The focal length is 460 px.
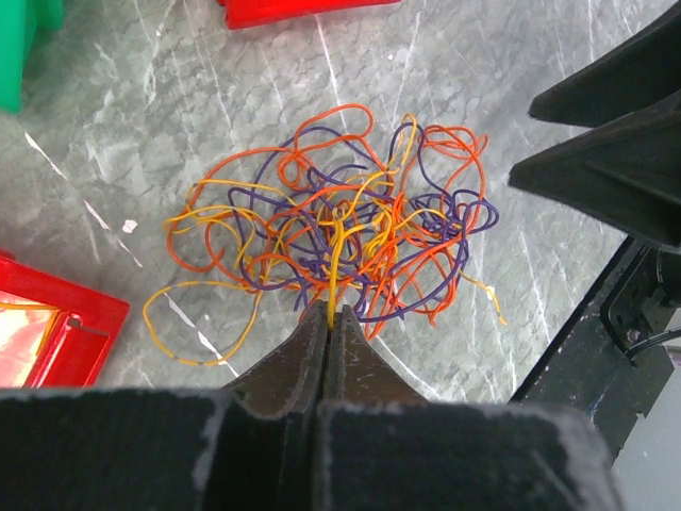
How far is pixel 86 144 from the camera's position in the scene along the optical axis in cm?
22.9

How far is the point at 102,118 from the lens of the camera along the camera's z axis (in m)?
0.234

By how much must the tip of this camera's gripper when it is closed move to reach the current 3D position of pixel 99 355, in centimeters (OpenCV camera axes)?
(-10.0, 2.4, 4.6)

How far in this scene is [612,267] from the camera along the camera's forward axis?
409mm

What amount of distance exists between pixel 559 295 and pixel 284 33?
28.7 centimetres

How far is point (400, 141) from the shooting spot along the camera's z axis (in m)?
0.313

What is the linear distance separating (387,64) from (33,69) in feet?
0.673

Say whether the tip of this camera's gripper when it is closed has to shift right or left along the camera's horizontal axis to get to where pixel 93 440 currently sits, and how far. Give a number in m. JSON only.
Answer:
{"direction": "left", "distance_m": 0.016}

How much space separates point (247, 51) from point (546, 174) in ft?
0.593

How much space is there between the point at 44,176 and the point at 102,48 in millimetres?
72

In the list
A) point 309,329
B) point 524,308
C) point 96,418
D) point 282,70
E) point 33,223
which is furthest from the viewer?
point 524,308

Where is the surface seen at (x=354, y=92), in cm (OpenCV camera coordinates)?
(1.0, -10.6, 30.0)

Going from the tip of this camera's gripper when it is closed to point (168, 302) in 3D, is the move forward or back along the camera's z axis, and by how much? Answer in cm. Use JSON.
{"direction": "forward", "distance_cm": 9.1}

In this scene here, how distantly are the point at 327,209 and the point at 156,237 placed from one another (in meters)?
0.098

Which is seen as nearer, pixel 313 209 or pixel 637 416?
pixel 313 209

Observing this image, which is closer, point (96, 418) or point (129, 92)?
point (96, 418)

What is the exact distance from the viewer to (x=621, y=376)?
39.1 cm

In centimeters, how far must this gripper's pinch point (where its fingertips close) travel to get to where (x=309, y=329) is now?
3.4

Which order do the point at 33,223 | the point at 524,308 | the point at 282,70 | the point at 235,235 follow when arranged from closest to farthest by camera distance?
the point at 33,223, the point at 235,235, the point at 282,70, the point at 524,308

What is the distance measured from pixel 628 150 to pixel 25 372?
28.1 centimetres

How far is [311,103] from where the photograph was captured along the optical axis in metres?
0.285

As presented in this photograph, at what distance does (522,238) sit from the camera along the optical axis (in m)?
0.357

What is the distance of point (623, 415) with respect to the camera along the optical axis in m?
0.389

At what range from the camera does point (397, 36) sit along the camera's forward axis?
0.319m

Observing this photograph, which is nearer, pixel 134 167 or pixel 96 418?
pixel 96 418

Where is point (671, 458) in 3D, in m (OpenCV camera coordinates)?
(0.311, 0.190, 0.416)

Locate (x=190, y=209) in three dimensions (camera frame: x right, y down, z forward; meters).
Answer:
(-0.080, -0.025, 0.249)
